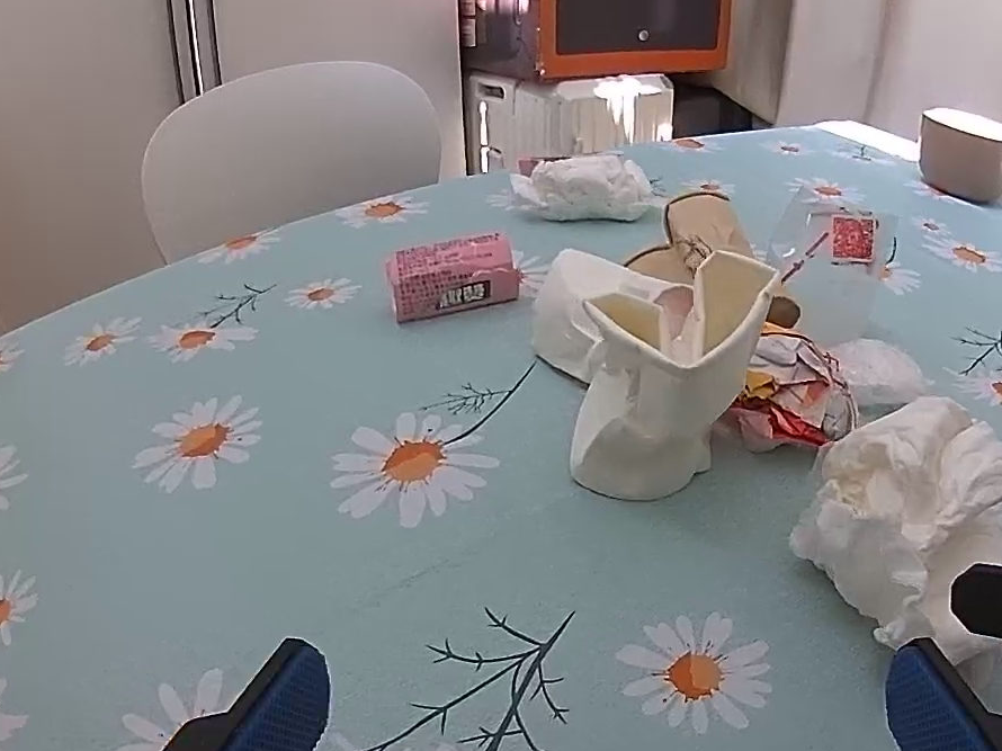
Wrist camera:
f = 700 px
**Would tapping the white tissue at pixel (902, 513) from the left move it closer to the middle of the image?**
no

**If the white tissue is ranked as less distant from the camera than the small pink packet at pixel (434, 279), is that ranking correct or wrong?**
correct

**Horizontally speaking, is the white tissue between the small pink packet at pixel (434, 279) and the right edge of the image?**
yes

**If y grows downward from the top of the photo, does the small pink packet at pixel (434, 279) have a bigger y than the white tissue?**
no

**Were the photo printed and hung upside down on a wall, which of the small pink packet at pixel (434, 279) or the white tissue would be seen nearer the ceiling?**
the white tissue

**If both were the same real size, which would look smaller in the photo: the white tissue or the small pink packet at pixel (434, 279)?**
the small pink packet

